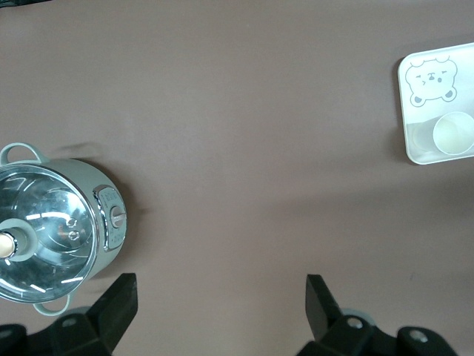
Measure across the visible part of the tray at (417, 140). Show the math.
Physical size ~ 22.4 cm
Edges: (434, 49), (446, 161)
Size in pixels = sqrt((446 - 434)**2 + (161 - 49)**2) = 113 px
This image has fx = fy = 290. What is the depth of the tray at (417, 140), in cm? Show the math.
Depth = focal length * physical size / size in pixels = 290 * 22.4 / 113 = 57.5 cm
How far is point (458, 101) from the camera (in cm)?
57.6
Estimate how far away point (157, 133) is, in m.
0.593
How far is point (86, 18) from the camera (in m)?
0.571
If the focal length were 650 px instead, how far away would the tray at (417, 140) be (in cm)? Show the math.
Depth = focal length * physical size / size in pixels = 650 * 22.4 / 113 = 128.8 cm
